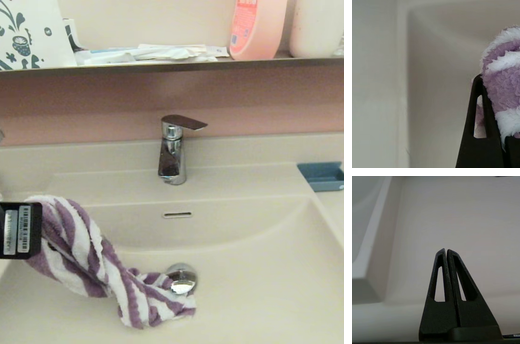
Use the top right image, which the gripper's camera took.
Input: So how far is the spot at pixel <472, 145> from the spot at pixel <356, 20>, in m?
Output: Measured in 3D, the distance from the spot at pixel <472, 145> to the spot at pixel <356, 20> is 0.393 metres.
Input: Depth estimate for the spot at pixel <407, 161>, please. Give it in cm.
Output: From the viewpoint of this photo, the spot at pixel <407, 161> is 26.0 centimetres away.
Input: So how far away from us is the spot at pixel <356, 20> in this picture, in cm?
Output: Along the camera's viewing axis, the spot at pixel <356, 20> is 40.7 centimetres out.
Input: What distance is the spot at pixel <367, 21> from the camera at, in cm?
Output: In this image, the depth of the spot at pixel <367, 21> is roughly 39.8 centimetres.
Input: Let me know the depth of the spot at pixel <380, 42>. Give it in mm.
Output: The spot at pixel <380, 42> sits 377 millimetres from the camera.
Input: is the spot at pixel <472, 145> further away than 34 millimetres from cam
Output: Yes.
